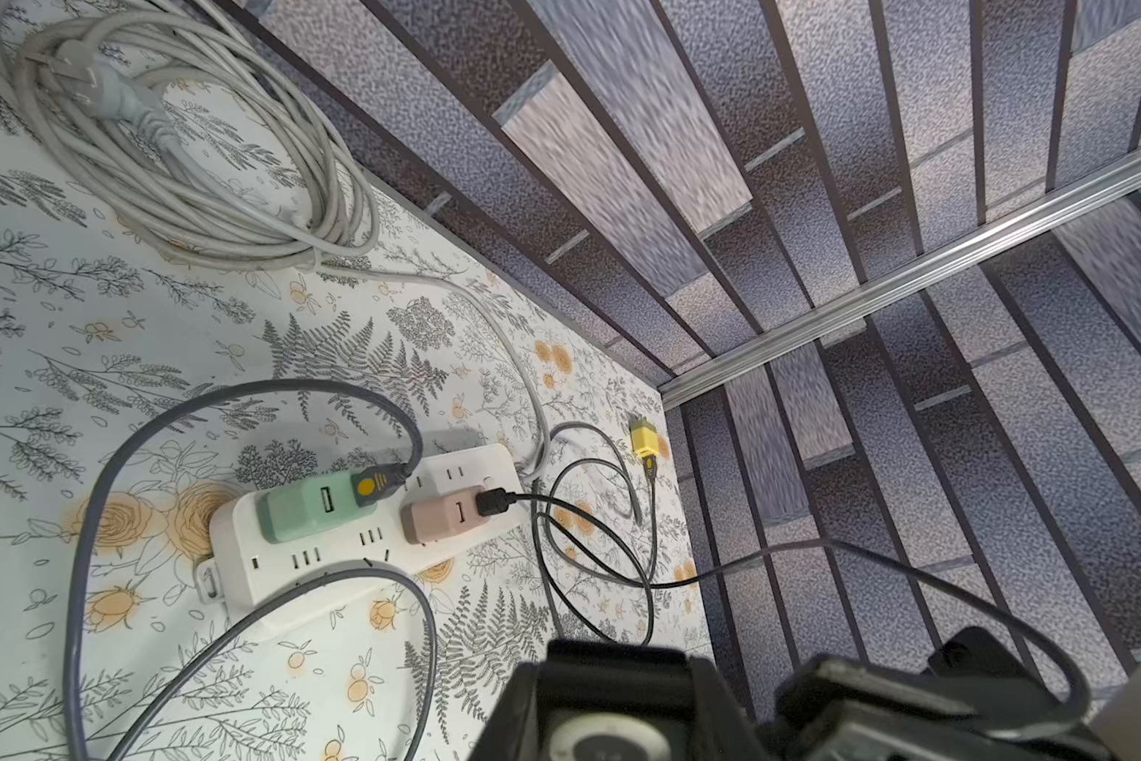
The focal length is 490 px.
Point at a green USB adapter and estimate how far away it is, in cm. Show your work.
Pixel: (311, 507)
Edges: (327, 474), (340, 525)
Apparent size = sqrt((340 - 327)**2 + (525 - 474)**2) = 53 px
Physical size ~ 2.6 cm
Depth = focal length * physical size / apparent size = 490 * 2.6 / 53 = 24.0 cm
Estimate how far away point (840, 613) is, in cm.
70.1
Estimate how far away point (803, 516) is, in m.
0.771
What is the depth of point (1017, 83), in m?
0.556
